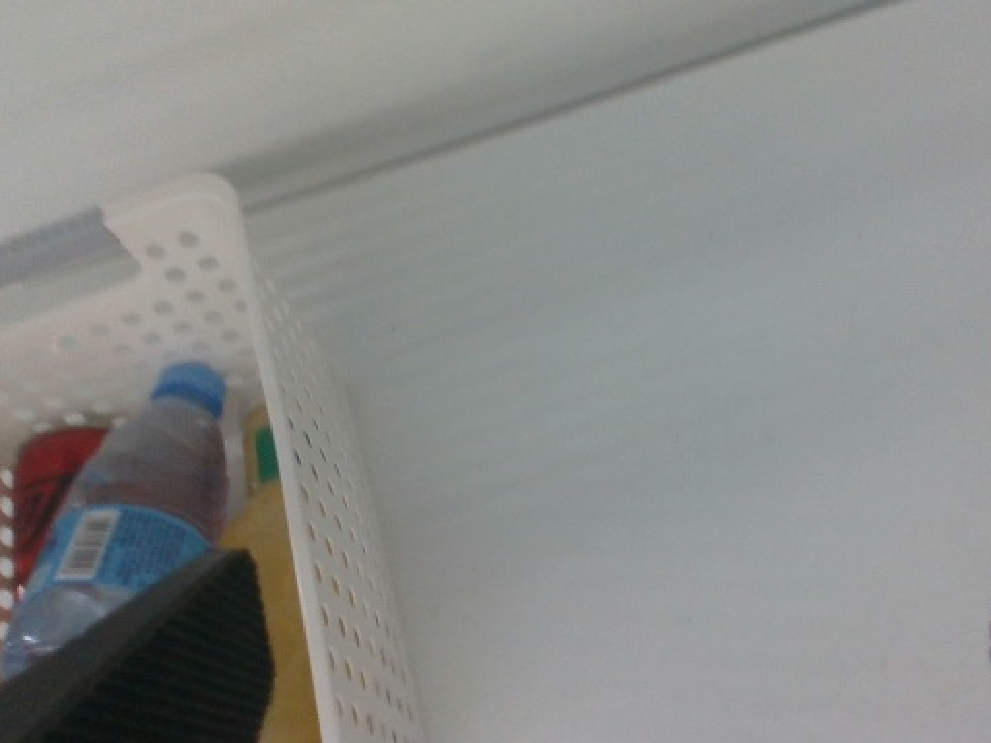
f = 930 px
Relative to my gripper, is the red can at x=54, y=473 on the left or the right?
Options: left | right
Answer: left
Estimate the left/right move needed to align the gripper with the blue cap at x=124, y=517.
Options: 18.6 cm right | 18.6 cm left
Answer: 18.6 cm left
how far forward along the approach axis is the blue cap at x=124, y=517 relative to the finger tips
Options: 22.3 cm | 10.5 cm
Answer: 22.3 cm
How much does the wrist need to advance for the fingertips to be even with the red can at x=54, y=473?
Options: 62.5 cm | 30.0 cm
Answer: 30.0 cm
